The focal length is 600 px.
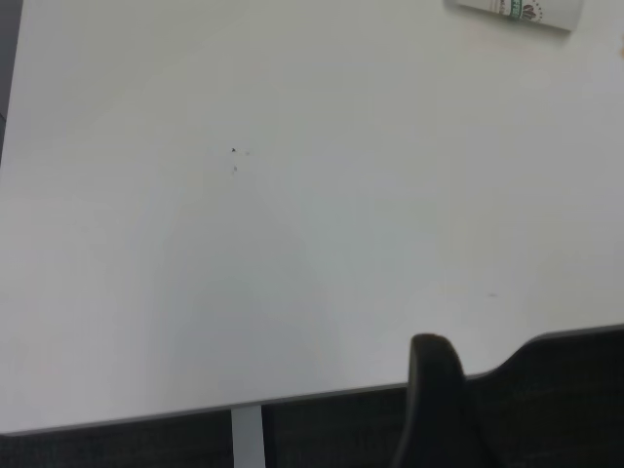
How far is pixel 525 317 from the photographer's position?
0.496 metres

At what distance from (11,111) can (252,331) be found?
34.8 cm

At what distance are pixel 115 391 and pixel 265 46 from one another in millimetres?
377

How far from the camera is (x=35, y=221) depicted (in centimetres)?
55.5

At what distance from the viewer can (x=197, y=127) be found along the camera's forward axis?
1.951ft

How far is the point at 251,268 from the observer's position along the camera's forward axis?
0.526m

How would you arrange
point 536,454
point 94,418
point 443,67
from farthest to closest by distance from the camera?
point 536,454 > point 443,67 > point 94,418

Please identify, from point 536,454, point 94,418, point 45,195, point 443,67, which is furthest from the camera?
point 536,454

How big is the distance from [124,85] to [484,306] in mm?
419

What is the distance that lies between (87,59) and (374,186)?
339 millimetres

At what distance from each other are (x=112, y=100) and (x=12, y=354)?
26.6 cm

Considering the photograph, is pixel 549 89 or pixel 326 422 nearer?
pixel 549 89

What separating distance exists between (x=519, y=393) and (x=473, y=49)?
3.289 feet

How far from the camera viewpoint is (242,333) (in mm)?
500

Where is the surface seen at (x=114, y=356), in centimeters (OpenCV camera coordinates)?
(-16.8, 9.5, 49.7)

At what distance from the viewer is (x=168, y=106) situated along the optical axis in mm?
607

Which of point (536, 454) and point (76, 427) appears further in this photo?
point (536, 454)

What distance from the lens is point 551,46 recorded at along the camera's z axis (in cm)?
61.7

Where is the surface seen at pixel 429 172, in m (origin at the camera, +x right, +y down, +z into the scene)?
(0.104, -0.065, 0.561)

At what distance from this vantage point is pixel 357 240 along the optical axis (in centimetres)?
53.3

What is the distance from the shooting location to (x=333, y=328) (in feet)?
1.637

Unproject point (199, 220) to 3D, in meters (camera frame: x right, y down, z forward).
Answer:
(-0.110, -0.019, 0.549)

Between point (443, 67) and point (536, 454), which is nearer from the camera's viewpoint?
point (443, 67)
